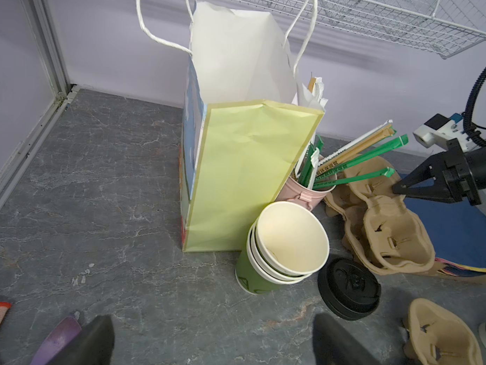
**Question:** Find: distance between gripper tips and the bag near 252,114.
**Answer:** roughly 16.4 centimeters

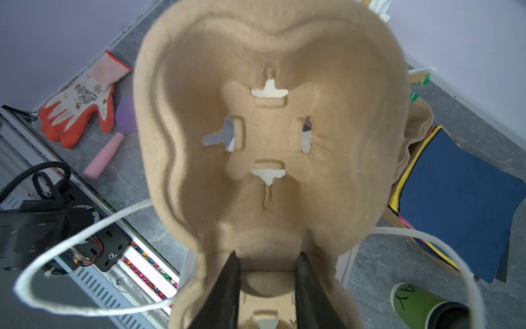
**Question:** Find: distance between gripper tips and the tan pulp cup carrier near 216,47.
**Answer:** roughly 9.4 centimeters

